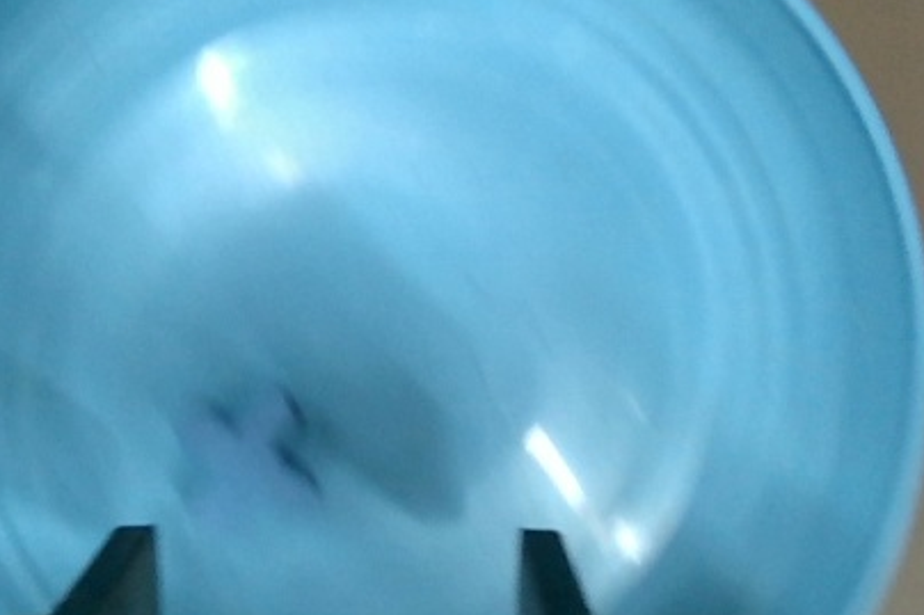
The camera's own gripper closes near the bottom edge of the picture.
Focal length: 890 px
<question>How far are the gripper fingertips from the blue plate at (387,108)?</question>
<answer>0.093 metres</answer>
